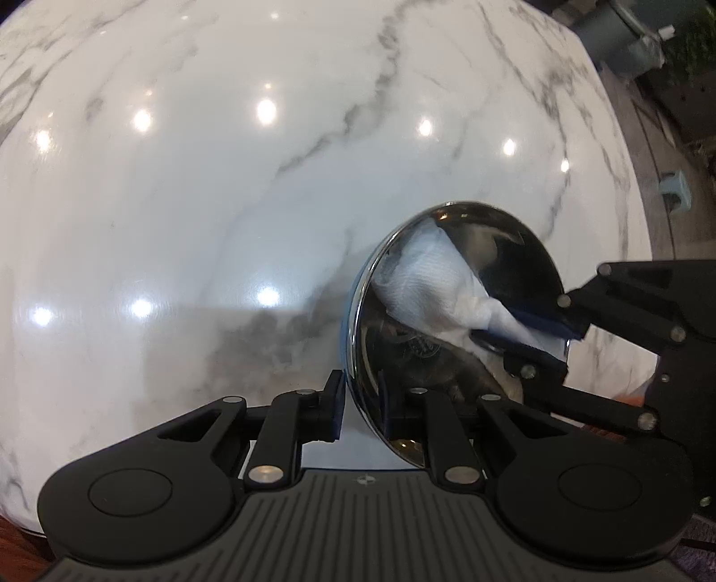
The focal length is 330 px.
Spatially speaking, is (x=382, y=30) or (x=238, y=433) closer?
(x=238, y=433)

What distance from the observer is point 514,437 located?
69 millimetres

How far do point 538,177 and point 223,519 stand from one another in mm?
325

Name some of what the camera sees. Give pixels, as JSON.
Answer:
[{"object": "steel bowl", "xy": [452, 340]}, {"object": "white paper towel", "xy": [434, 282]}]

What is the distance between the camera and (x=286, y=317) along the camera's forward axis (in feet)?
0.612

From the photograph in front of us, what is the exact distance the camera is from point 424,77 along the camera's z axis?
0.754ft

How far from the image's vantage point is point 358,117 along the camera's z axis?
208 mm

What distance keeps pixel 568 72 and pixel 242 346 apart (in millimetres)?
509

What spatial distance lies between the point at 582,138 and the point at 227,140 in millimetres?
383

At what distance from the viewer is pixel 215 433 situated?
7.3cm

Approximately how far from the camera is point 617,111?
1164mm

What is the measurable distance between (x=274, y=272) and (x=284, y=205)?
0.040 metres

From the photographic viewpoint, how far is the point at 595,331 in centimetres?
28.7

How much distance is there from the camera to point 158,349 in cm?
16.1

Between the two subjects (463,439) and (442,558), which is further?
(463,439)

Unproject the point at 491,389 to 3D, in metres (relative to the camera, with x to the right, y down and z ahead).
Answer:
(0.070, 0.050, 0.170)

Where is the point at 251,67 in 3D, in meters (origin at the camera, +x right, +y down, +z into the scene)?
(-0.079, -0.161, 0.183)

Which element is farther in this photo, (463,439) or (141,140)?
(141,140)
